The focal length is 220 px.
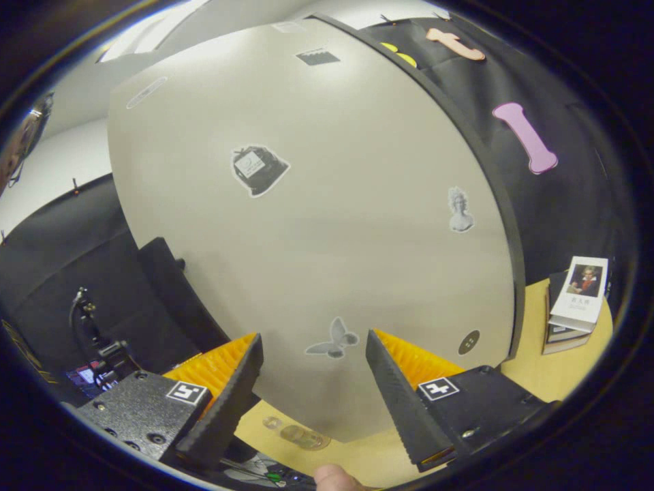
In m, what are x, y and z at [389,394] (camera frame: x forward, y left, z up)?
(0.090, -0.036, -0.091)

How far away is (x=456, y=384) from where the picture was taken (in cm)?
6.5

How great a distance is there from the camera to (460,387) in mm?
62

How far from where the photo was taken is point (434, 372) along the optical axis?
8.4 centimetres

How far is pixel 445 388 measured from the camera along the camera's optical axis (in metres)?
0.065

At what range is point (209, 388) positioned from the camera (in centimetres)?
6.9

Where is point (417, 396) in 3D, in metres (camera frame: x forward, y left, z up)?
(0.066, -0.041, -0.072)

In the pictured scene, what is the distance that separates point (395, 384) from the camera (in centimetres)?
8.6

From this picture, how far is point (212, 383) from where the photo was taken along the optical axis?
74mm

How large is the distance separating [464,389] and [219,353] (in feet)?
0.434

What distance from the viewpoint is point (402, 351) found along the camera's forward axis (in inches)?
4.47

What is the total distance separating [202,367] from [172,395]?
38 millimetres

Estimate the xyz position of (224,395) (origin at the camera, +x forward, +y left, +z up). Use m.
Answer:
(0.068, 0.044, -0.076)

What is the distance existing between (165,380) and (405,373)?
11.5 cm

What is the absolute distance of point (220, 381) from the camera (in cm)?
7.8
